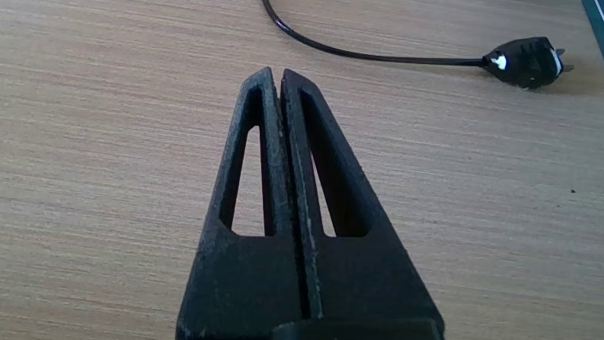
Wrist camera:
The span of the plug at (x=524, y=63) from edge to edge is 1.3 inches.
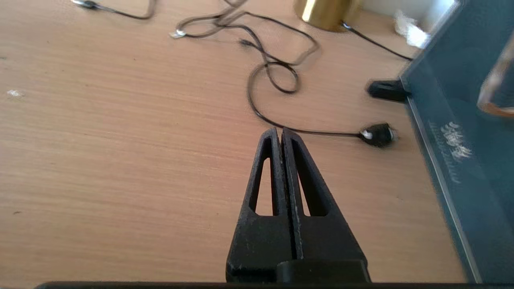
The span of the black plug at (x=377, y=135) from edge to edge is 1.2 inches.
